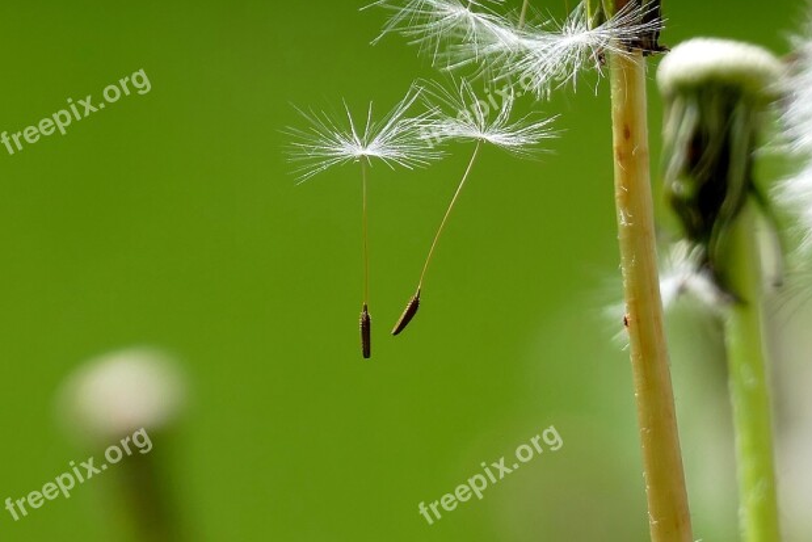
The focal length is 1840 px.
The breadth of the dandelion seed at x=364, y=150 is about 1 cm.
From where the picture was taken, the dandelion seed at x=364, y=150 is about 12 cm away.
